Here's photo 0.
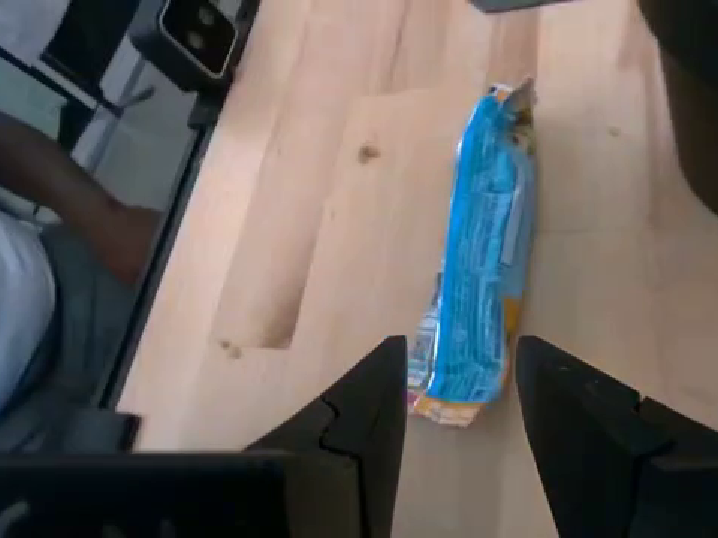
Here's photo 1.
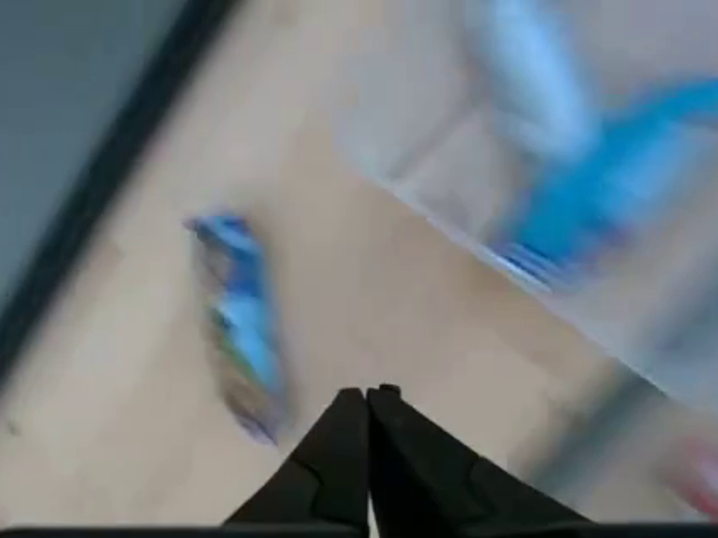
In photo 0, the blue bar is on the right.
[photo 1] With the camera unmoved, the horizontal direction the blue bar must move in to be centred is right.
